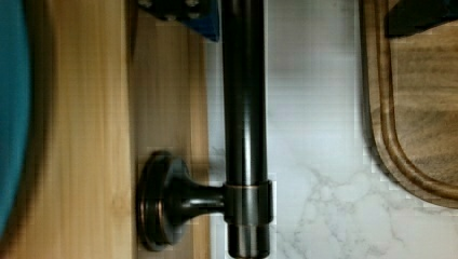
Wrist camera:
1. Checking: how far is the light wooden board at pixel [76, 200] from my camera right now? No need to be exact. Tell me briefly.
Looks like 0.13 m.
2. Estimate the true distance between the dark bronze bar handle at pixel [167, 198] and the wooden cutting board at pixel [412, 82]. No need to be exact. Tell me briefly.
About 0.17 m apart.
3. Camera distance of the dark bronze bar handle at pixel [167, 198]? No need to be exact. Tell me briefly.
Estimated at 0.16 m.
